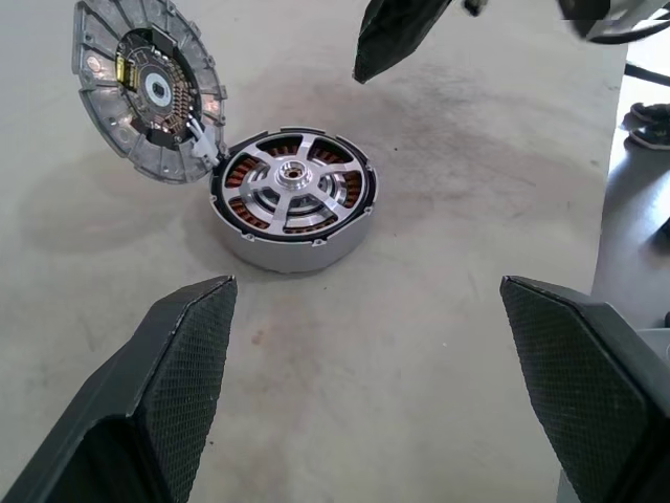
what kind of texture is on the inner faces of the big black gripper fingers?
they have a fine grid-like texture.
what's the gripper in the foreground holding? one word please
nothing
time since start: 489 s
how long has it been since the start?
it's been 489 seconds since the start.
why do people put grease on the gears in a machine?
grease cuts down friction and wear so the gears run smoothly and last longer.
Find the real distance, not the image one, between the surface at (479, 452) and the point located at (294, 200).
That's roughly 0.149 meters.
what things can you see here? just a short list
a round motor with copper windings, a round cover with a circuit board, black gripper fingers, a table, a shoe
